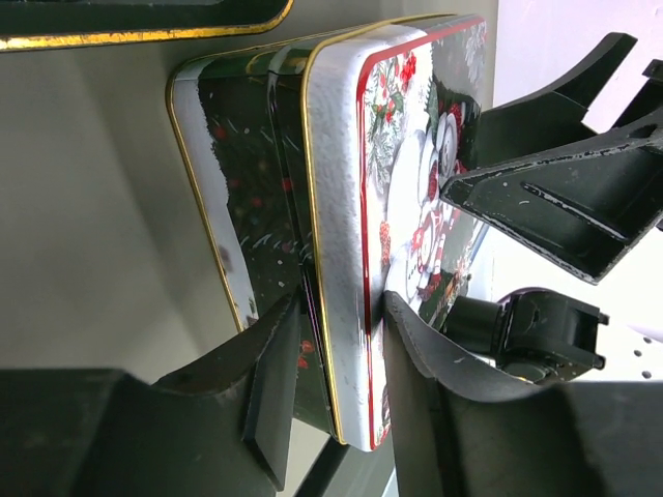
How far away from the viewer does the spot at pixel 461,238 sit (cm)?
26.0 centimeters

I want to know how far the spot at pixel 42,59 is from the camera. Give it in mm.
99 millimeters

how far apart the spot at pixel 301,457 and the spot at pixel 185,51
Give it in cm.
23.1 centimeters

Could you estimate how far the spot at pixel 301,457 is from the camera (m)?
0.252 meters

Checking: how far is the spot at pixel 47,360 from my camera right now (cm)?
11.1 centimeters

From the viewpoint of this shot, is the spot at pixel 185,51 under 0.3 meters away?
Yes

